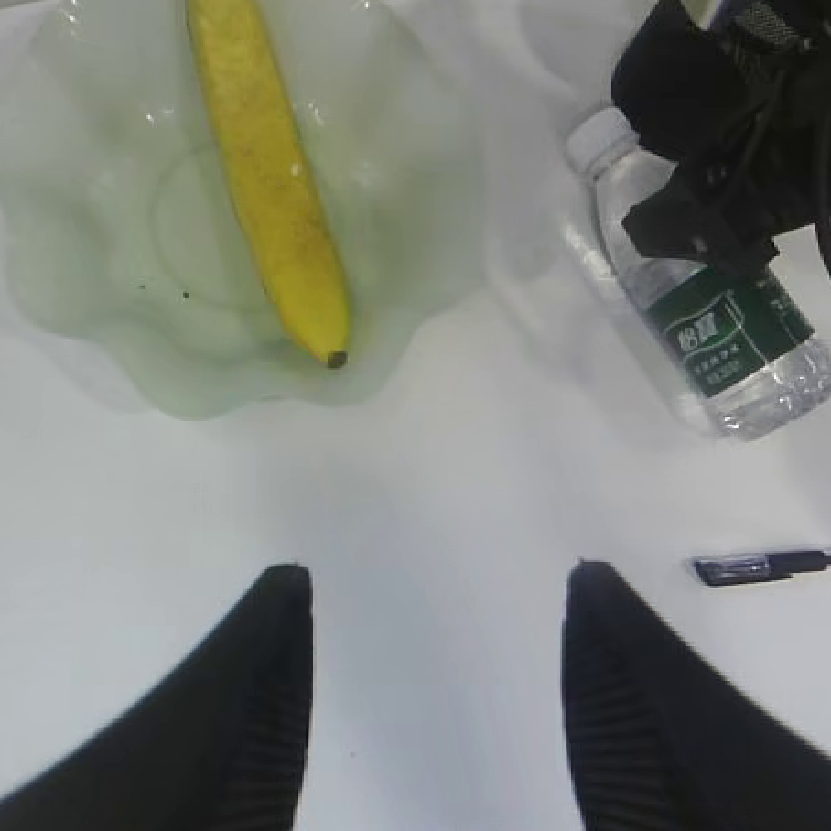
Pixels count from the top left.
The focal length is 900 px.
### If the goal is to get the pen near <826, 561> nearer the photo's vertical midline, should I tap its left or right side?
Right.

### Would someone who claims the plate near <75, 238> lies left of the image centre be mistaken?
No.

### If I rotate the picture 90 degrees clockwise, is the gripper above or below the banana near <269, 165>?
Below.

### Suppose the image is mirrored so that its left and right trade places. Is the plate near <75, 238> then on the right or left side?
Right.

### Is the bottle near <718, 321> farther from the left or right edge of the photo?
Left.

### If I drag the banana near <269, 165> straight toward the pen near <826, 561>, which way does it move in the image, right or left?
Right.

